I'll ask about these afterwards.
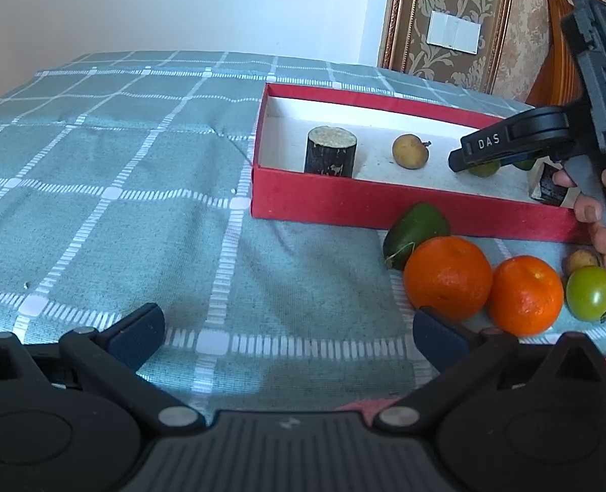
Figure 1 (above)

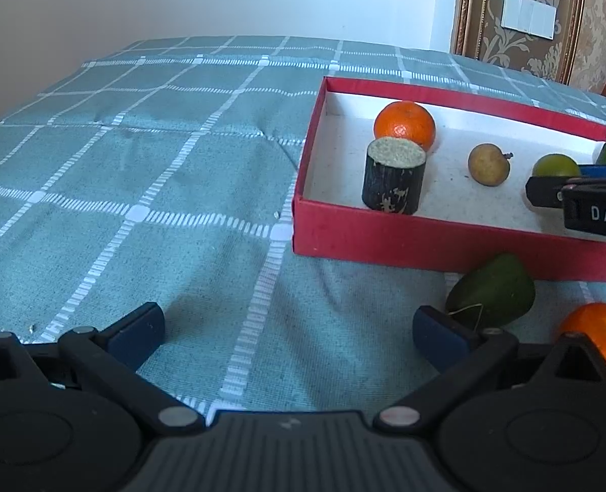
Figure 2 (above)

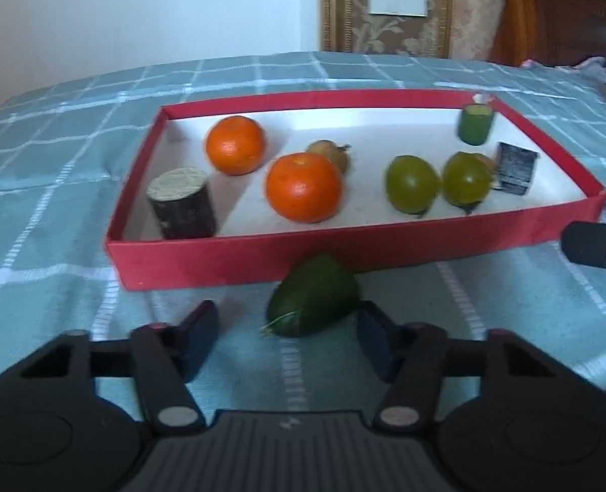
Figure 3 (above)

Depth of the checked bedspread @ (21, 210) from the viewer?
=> 9.2 inches.
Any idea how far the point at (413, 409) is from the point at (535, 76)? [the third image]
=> 30.3 inches.
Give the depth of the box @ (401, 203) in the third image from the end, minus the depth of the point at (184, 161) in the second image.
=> -1.5 inches.
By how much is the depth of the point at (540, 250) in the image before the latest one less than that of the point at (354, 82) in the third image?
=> 11.1 inches.
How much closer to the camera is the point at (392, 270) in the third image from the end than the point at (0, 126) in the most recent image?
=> 7.1 inches.
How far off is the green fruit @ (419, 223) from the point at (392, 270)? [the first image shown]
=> 1.2 inches.
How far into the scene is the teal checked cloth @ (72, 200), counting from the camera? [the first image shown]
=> 8.5 inches.
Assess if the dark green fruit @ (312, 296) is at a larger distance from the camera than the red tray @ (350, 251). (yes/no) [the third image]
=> No.
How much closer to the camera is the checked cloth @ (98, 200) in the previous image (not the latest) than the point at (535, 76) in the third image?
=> 14.6 inches.
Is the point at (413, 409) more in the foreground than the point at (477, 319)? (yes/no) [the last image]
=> Yes.
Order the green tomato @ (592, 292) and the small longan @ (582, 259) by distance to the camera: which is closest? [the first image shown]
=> The green tomato.
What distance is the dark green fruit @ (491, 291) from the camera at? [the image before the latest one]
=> 5.6 inches.
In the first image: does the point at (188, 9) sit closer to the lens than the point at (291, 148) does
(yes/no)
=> No.
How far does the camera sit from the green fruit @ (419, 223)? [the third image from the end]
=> 7.7 inches.
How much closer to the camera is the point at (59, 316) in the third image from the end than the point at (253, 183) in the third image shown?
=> 4.4 inches.
